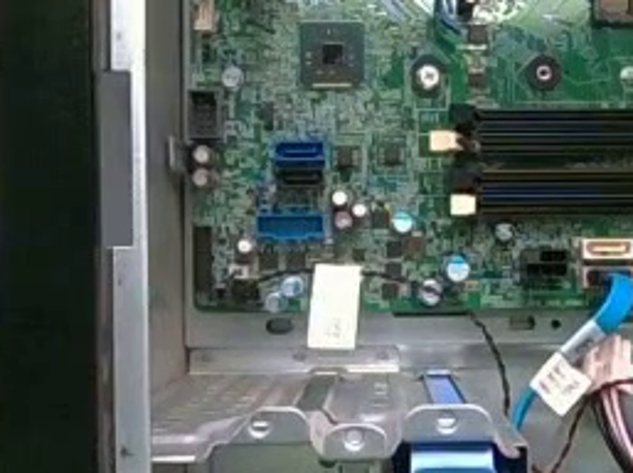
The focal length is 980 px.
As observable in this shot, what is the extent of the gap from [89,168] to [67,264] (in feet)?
0.057

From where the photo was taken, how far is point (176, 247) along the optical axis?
320 millimetres

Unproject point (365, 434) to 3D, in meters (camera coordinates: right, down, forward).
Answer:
(0.010, 0.038, 0.186)

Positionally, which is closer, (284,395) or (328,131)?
(284,395)

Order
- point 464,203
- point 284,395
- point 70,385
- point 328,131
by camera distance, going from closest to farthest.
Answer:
point 70,385 → point 284,395 → point 464,203 → point 328,131

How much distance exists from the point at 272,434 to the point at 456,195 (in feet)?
0.460

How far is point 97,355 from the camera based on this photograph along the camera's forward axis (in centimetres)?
17.6

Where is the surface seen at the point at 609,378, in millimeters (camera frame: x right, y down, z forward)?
(96, 46, 311)

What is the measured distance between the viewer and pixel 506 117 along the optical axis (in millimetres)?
319

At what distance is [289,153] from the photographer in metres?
0.325

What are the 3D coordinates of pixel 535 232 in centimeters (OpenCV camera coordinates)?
(7.4, -0.1, 32.3)

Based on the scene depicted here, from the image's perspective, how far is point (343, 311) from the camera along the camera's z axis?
268 mm

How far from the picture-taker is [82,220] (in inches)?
6.93

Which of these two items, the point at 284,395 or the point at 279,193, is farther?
the point at 279,193

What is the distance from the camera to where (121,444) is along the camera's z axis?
0.591ft

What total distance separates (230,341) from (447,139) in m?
0.101

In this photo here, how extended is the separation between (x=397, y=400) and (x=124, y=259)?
8.1cm

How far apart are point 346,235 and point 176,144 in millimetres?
63

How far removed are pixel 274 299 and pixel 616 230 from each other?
117 mm

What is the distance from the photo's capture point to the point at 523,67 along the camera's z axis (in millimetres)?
326

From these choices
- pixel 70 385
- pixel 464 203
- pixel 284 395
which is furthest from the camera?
pixel 464 203

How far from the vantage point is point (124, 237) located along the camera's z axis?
0.592 feet
